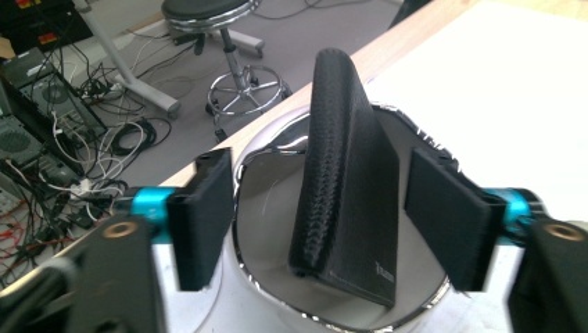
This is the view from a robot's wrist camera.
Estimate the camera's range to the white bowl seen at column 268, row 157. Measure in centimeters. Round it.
Around 16 centimeters.
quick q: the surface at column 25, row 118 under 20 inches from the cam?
No
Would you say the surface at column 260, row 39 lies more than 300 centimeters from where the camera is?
No
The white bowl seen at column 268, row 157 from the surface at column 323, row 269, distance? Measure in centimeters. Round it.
Somewhere around 7 centimeters.
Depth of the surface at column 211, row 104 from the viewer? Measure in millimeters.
About 1298 millimeters from the camera.
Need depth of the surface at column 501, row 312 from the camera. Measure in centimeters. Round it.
About 19 centimeters.
